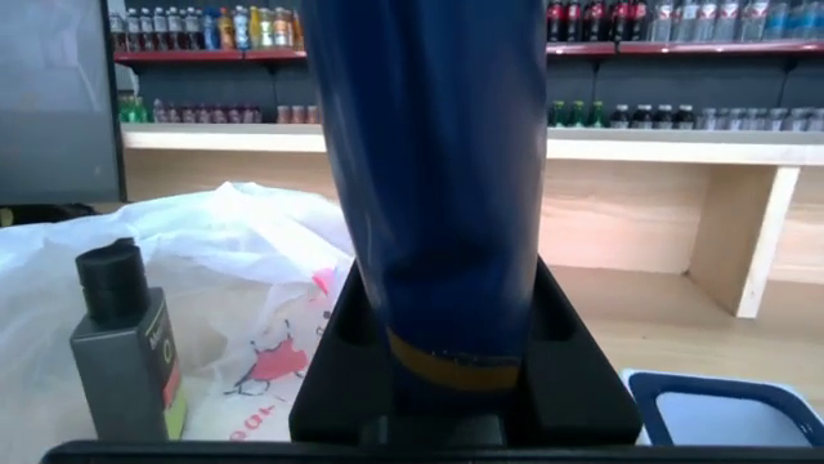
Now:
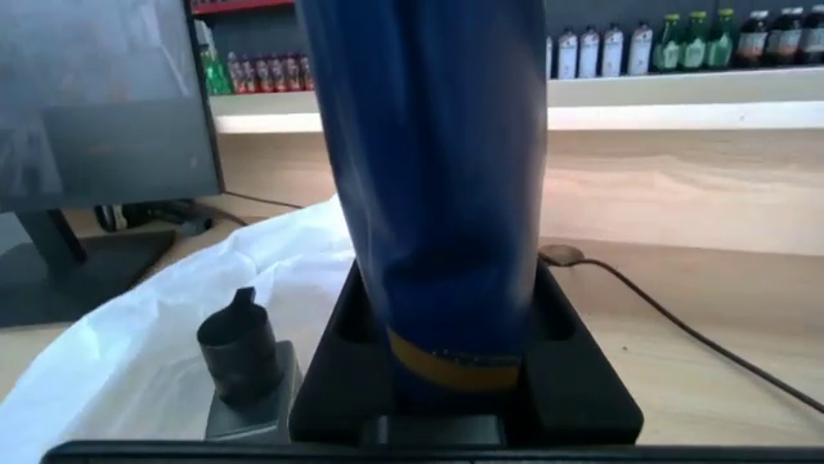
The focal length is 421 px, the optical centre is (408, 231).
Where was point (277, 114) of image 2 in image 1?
[183, 132]
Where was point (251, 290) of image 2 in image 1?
[130, 239]
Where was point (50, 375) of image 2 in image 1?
out of view
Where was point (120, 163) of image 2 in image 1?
[19, 167]
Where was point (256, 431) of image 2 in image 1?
[118, 337]
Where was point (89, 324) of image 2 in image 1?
out of view
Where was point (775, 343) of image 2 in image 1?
hidden
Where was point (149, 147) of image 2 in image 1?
[54, 154]
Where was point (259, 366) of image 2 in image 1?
[127, 288]
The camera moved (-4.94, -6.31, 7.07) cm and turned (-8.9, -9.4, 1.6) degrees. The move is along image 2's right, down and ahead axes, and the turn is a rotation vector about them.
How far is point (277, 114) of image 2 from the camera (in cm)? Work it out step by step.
Match in image 1: (183, 132)
Lens distortion: small
Without the rotation = (183, 132) rotated by (8.9, 9.4, -1.6) degrees = (254, 75)
Parallax in y = 75 - 114 = -39 px
Pixels from centre = 75 - 231 = -156 px
Depth = (focal length * move down - pixels from centre * move ahead) / parallax = (421 * (-6.31) - (-156) * 7.07) / (-39) = (-2656.51 - (-1102.92)) / (-39) = -1553.59 / (-39) = 39.8 cm
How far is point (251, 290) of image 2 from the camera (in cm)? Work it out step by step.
Match in image 1: (130, 239)
Lens distortion: small
Without the rotation = (130, 239) rotated by (8.9, 9.4, -1.6) degrees = (218, 182)
Parallax in y = 182 - 290 = -108 px
Pixels from centre = 182 - 231 = -49 px
Depth = (focal length * move down - pixels from centre * move ahead) / parallax = (421 * (-6.31) - (-49) * 7.07) / (-108) = (-2656.51 - (-346.43)) / (-108) = -2310.08 / (-108) = 21.4 cm
